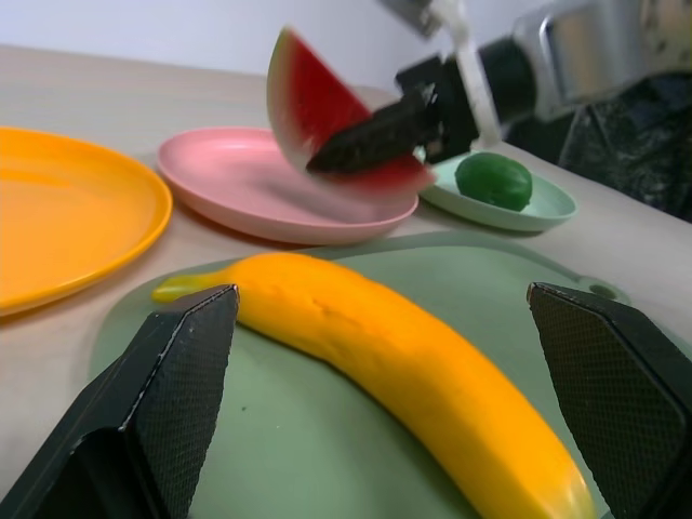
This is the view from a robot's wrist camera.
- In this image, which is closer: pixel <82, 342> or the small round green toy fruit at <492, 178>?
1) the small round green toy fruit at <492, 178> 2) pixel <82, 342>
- 2) pixel <82, 342>
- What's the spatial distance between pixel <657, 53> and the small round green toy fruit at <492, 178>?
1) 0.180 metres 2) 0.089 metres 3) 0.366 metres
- 1) 0.180 metres
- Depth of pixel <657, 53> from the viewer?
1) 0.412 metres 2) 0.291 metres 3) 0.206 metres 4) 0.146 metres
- 3) 0.206 metres
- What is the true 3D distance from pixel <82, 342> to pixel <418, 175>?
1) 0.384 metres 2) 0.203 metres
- 2) 0.203 metres
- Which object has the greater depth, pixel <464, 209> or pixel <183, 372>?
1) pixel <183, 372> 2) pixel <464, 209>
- 2) pixel <464, 209>
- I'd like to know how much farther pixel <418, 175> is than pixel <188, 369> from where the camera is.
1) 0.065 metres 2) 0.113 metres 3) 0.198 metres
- 3) 0.198 metres
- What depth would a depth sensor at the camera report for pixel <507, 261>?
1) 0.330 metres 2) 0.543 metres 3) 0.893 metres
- 1) 0.330 metres
